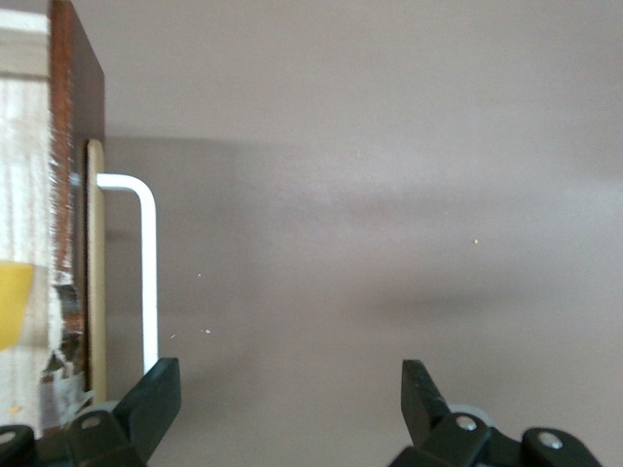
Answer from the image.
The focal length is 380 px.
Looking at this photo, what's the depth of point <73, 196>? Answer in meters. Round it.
0.18 m
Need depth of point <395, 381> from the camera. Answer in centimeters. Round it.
41 cm
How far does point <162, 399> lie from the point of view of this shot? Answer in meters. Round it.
0.13 m
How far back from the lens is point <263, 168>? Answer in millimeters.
388 mm
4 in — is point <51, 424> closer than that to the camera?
No
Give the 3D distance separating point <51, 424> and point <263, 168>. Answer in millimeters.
275 mm
